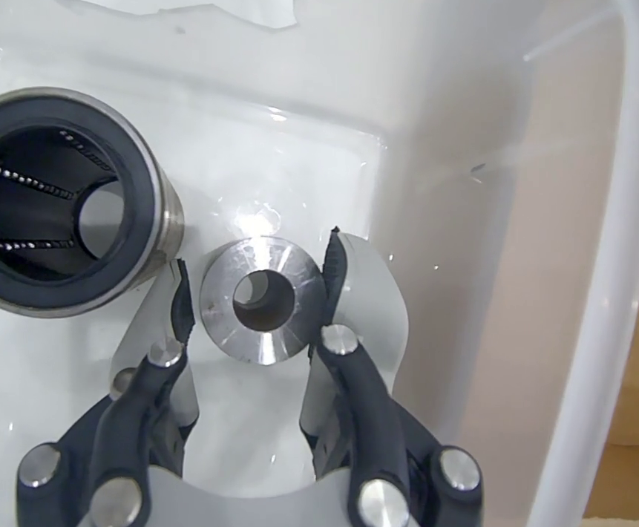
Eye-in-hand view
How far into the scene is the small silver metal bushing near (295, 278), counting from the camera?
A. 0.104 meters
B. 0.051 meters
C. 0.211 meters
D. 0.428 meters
A. 0.104 meters
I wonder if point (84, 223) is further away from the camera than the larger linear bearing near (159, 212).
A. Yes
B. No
A. Yes
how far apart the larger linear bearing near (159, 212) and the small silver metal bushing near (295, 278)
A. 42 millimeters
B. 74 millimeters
A. 42 millimeters
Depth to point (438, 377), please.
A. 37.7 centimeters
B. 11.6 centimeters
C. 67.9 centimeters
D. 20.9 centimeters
B. 11.6 centimeters
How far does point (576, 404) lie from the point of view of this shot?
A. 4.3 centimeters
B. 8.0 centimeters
B. 8.0 centimeters
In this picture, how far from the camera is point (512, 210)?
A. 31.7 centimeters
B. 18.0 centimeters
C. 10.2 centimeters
C. 10.2 centimeters
